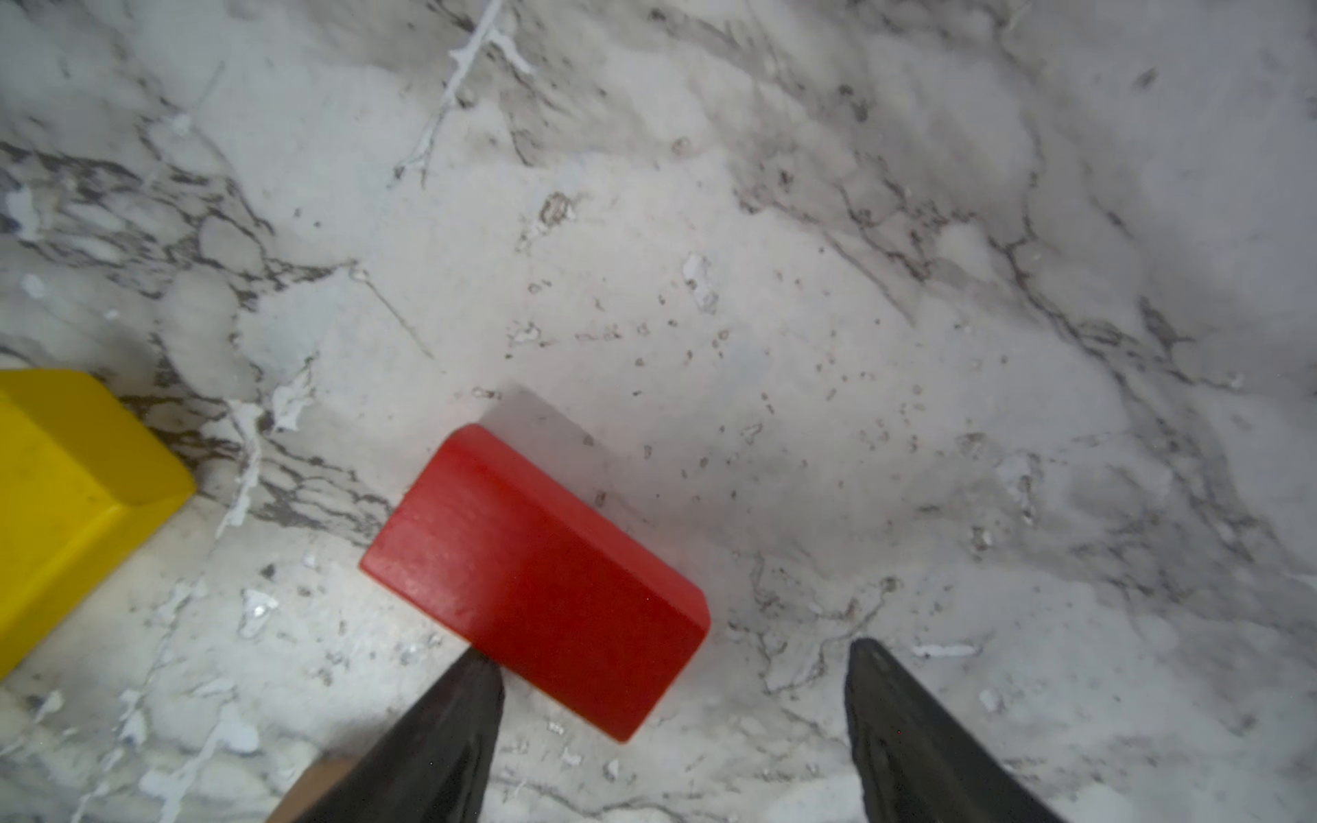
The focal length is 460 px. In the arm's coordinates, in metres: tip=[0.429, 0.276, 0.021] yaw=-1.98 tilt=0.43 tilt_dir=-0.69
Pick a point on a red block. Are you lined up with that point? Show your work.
Red block: at (505, 558)
Where the gripper would land: (664, 671)
Error right in the image: about -0.030 m
Error up in the image: about 0.025 m
Image right, in the arm's axes = (cos(yaw), sin(yaw)) = (cos(-1.98), sin(-1.98)) = (-0.398, -0.917)
Image up, in the arm's axes = (-sin(yaw), cos(yaw)) = (0.917, -0.398)
Move = error right * image right + error up * image up = -0.030 * (-0.398, -0.917) + 0.025 * (0.917, -0.398) = (0.035, 0.018) m
Goal = tip + move = (0.429, 0.276) + (0.035, 0.018) = (0.464, 0.294) m
Distance to move = sqrt(0.035^2 + 0.018^2) = 0.039 m
Lined up (within 0.02 m)? 0.039 >= 0.02, so no
